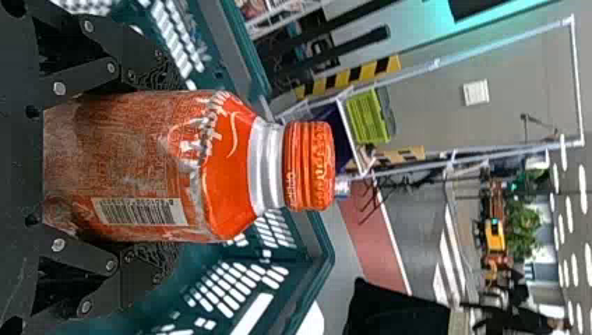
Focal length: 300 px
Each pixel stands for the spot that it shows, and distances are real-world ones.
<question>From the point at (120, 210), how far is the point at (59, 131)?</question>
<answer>approx 4.5 cm</answer>
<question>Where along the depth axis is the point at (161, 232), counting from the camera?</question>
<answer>It's about 13.3 cm away.</answer>
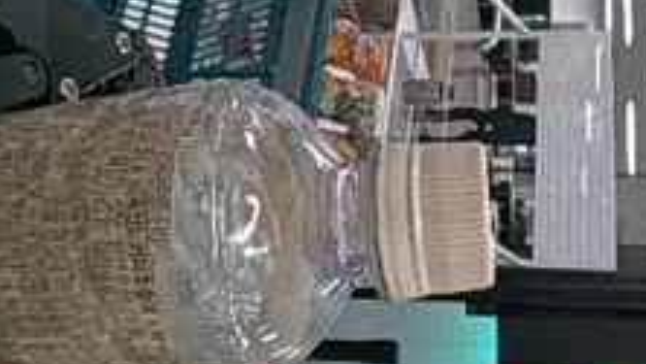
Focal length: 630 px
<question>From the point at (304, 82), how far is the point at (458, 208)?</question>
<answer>approx 48.0 cm</answer>
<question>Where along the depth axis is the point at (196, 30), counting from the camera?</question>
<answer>It's about 65.7 cm away.</answer>
